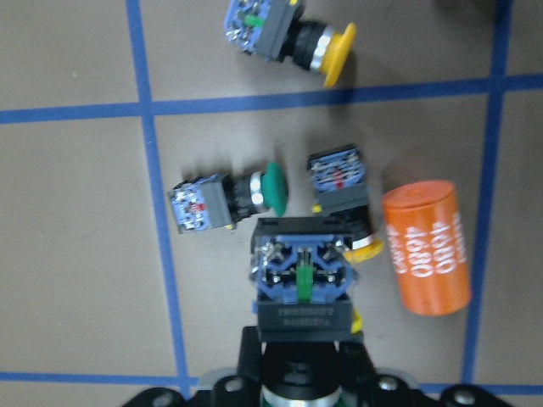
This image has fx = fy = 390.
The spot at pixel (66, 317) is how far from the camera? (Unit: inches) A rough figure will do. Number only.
14
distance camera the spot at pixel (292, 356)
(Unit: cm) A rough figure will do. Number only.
14
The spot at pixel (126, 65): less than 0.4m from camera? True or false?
True.
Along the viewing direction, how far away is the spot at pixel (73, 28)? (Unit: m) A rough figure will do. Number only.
0.28
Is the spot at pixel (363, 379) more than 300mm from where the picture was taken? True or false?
False.
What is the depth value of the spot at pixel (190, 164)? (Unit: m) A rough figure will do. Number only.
0.30
